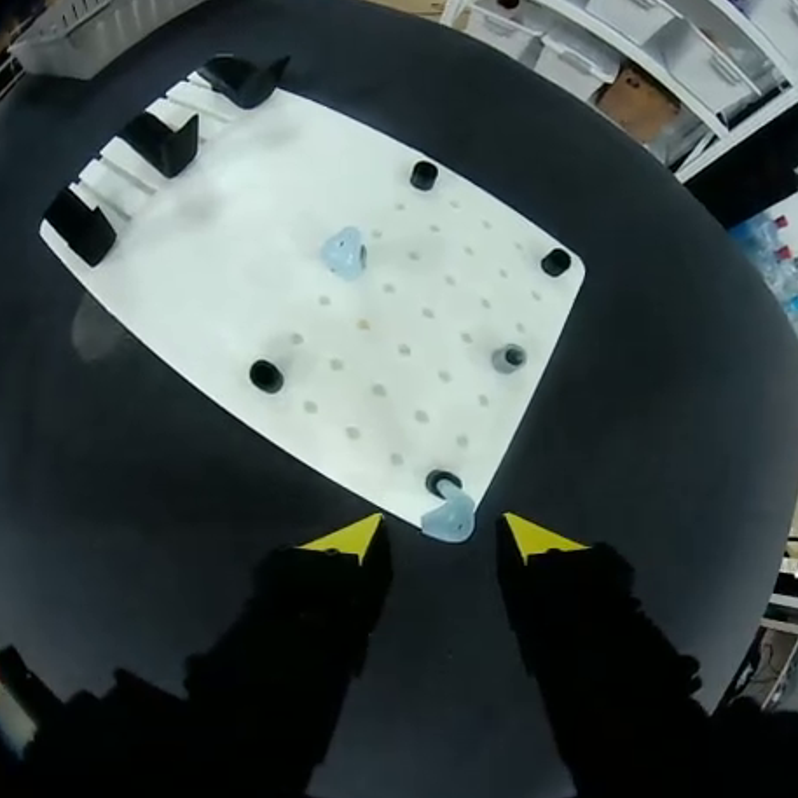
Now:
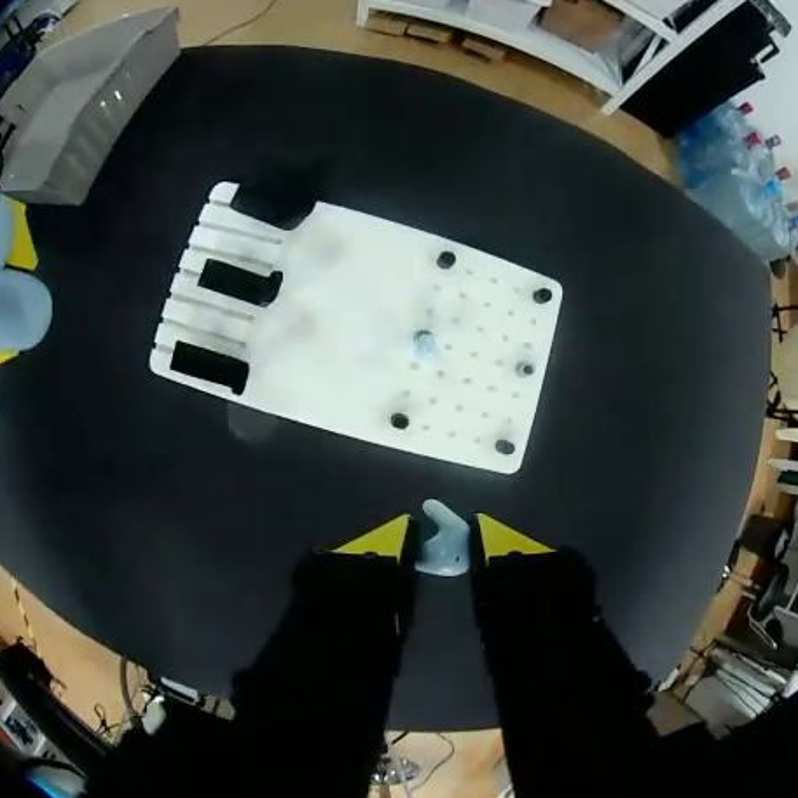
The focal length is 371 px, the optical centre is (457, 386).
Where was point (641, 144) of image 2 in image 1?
hidden
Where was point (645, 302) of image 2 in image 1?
[687, 334]
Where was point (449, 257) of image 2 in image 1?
[427, 171]
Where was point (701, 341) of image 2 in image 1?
[743, 407]
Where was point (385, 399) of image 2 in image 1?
[259, 337]
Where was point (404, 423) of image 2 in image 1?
[273, 383]
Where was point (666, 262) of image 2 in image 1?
[713, 297]
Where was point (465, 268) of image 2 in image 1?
[450, 198]
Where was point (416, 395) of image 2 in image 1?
[311, 346]
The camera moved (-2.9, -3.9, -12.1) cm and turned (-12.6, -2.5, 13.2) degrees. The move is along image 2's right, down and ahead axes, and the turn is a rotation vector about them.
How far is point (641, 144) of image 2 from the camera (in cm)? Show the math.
Match in image 1: hidden, so can't triangulate
Estimated depth ≈ 125.4 cm
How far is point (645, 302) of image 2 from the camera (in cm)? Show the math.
Match in image 1: (687, 334)
Lens distortion: too large to triangulate
Estimated depth ≈ 32.0 cm
